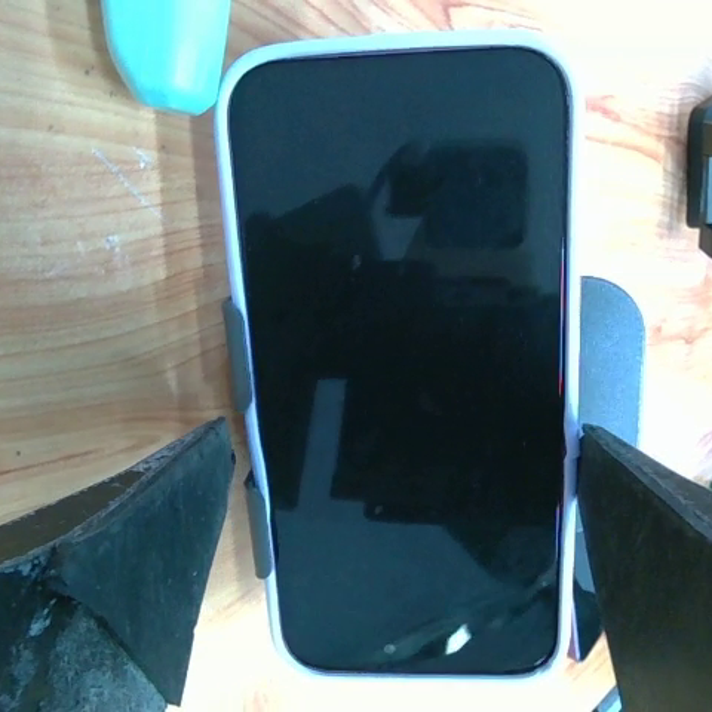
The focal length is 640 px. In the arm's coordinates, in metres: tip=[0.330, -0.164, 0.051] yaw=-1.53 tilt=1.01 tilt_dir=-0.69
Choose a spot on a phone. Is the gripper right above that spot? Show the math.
Phone: at (395, 134)
Where the gripper would land: (403, 437)
Error right in the picture ~ -0.004 m
Error up in the picture ~ 0.067 m
Picture right, in the arm's axes = (cos(yaw), sin(yaw)) = (cos(-1.53), sin(-1.53)) = (0.041, -0.999)
Picture up, in the arm's axes = (-sin(yaw), cos(yaw)) = (0.999, 0.041)
Move = error right * picture right + error up * picture up = -0.004 * (0.041, -0.999) + 0.067 * (0.999, 0.041) = (0.067, 0.007) m
Goal = tip + move = (0.330, -0.164) + (0.067, 0.007) = (0.397, -0.157) m
Distance to move = sqrt(0.067**2 + 0.007**2) = 0.067 m
Lined up (within 0.02 m)? 0.067 >= 0.02, so no
